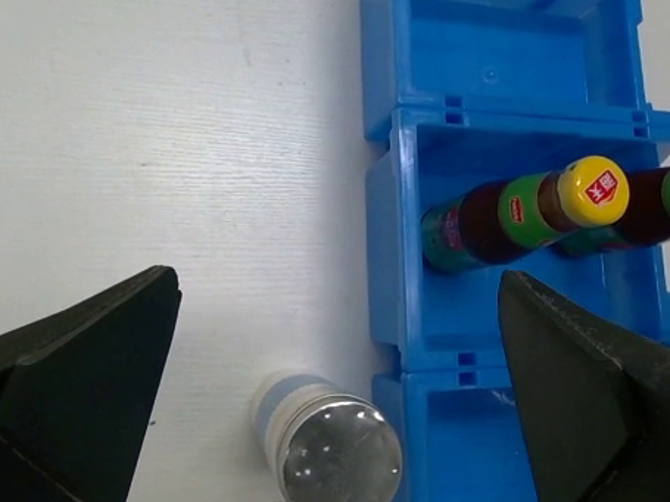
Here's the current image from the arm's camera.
From the camera, how far is pixel <37, 446>? Use millimeters.
92 millimeters
From the camera, how far is pixel <362, 115>? Use millimeters.
443 millimeters
From the camera, how far is pixel <385, 230>? Use millimeters.
379 millimeters
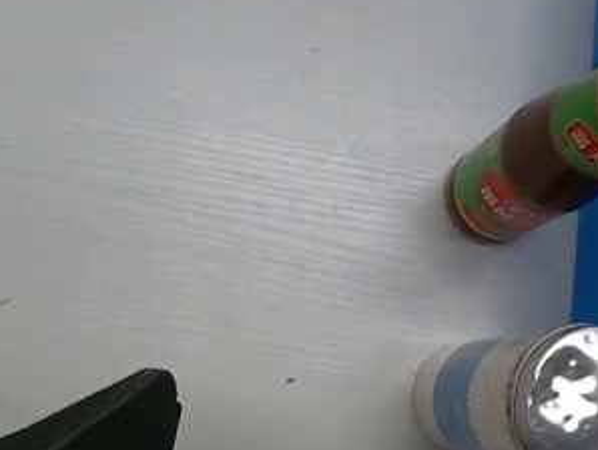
From the camera, how far is pixel <386, 412>? Use millimeters.
397 millimeters
From the camera, how far is pixel <364, 1>? Use millimeters.
439 millimeters
From the camera, how far is pixel <460, 428>? Use millimeters.
331 millimeters
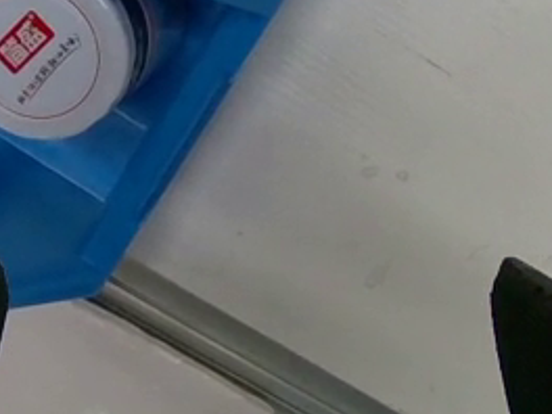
From the camera, how far is pixel <429, 187>? Use millimeters.
370 millimeters
From the camera, how far is pixel <78, 122>? Use millimeters.
274 millimeters
From the camera, how far is pixel <454, 289>? Use millimeters.
387 millimeters
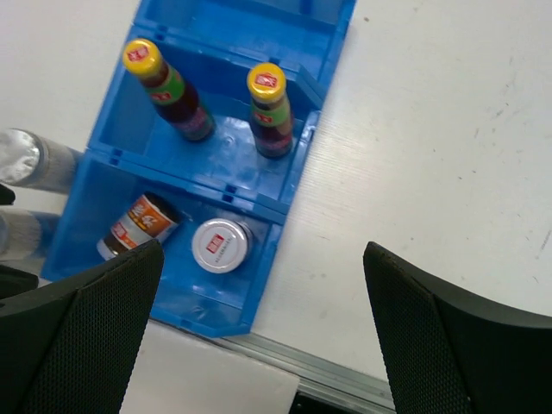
From the camera, how far is pixel <60, 284>? Use millimeters.
96 millimeters
From the camera, how far is pixel <126, 158>? Use millimeters.
374 millimeters
From the camera, how far is pixel <374, 15>? Use millimeters.
489 millimeters
